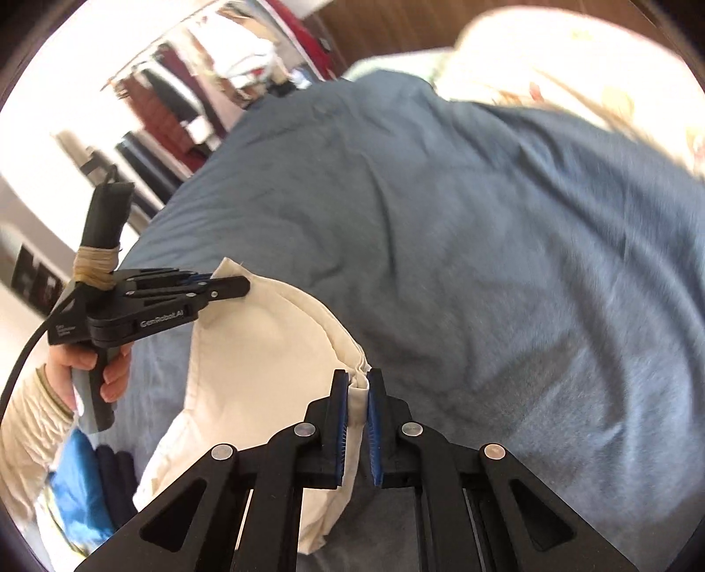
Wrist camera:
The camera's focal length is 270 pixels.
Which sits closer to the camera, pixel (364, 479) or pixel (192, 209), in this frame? pixel (364, 479)
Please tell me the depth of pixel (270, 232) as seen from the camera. 405 mm
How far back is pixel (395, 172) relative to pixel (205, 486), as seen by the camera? 289 mm
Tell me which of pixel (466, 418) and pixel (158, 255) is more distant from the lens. pixel (158, 255)
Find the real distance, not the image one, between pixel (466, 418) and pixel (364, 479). 86 mm
